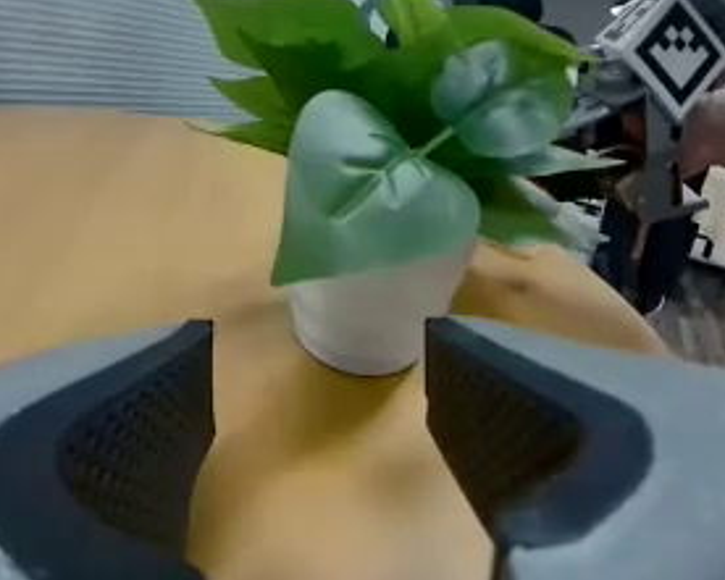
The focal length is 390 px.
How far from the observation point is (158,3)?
753mm

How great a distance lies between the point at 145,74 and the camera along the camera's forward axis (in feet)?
2.768

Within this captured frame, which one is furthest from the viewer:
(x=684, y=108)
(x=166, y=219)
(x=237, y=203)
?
(x=237, y=203)

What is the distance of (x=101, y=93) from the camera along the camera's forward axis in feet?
2.546

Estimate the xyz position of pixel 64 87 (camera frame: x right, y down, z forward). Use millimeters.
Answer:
(-708, -416, 696)

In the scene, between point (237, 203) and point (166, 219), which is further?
point (237, 203)

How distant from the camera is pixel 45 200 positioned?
0.291m

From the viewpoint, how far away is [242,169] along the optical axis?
503 mm

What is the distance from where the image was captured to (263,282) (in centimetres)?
28.5

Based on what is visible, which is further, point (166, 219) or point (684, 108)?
point (166, 219)

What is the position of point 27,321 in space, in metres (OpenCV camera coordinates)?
(-0.174, 0.031, 0.181)

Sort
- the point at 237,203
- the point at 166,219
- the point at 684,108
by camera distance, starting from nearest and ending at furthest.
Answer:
the point at 684,108, the point at 166,219, the point at 237,203

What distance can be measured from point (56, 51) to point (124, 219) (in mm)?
741

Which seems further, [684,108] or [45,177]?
[45,177]

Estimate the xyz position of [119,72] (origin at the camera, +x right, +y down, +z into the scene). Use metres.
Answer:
(-0.622, -0.505, 0.782)

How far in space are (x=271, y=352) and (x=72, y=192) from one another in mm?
269

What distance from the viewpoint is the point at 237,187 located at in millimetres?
437

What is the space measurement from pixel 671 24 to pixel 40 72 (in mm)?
1082

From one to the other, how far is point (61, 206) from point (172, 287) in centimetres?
15.7

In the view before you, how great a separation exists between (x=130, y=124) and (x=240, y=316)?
0.562 m

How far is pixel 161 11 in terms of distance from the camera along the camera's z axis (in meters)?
0.773

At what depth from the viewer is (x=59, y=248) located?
24.4 centimetres

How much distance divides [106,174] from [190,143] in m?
0.221
